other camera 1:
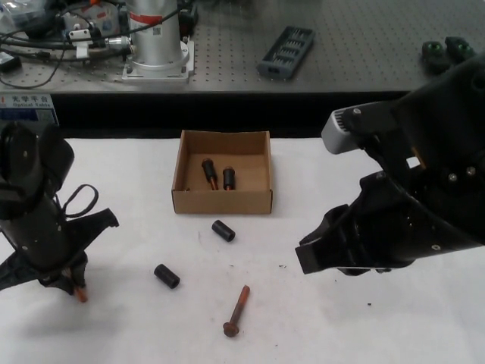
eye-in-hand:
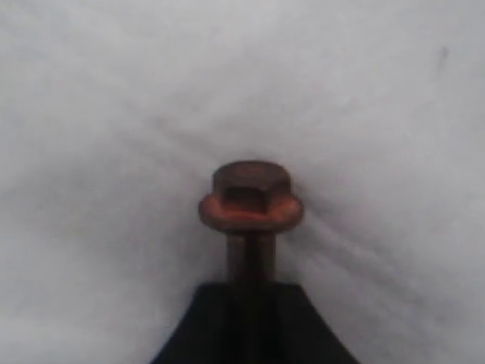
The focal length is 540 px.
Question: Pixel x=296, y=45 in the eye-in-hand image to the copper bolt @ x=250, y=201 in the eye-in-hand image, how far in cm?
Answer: 3.5 cm

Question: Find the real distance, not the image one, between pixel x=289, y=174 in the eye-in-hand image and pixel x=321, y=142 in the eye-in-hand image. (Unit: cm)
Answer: 1.4 cm

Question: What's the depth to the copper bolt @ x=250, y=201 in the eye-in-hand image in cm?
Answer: 9.8 cm

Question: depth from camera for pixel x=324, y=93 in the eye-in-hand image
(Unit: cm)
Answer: 11.4 cm

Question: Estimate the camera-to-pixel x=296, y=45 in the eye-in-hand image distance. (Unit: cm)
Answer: 11.1 cm

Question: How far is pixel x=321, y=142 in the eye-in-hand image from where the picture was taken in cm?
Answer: 11.8 cm

